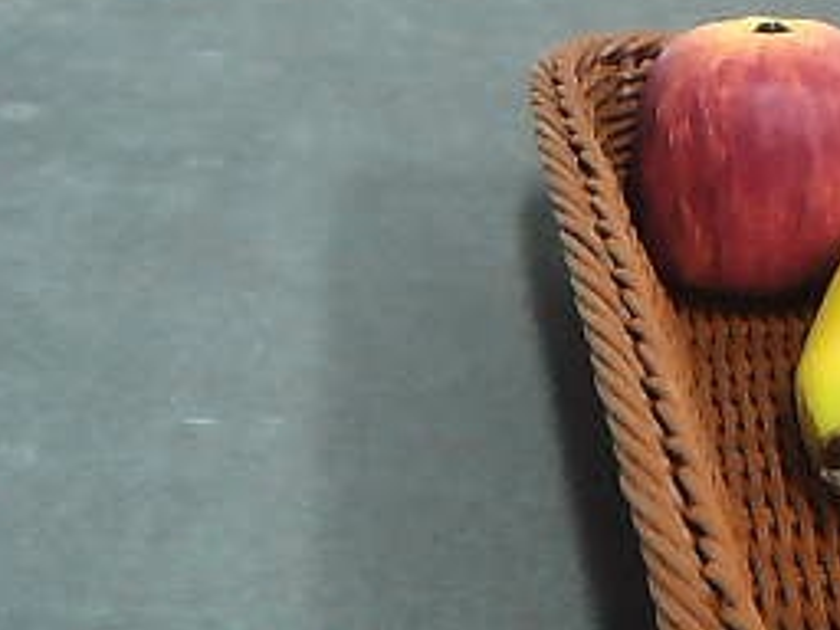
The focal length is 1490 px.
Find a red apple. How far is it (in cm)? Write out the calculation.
Pixel: (766, 119)
Endpoints: (764, 18), (764, 293)
Size in pixels = 293 - 18 = 275 px
True size ≈ 7.1 cm
Depth = focal length × true size / size in pixels = 1490 × 7.1 / 275 = 38.5 cm
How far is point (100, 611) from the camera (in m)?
0.305
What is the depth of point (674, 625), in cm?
22.5
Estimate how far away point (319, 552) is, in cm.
32.5
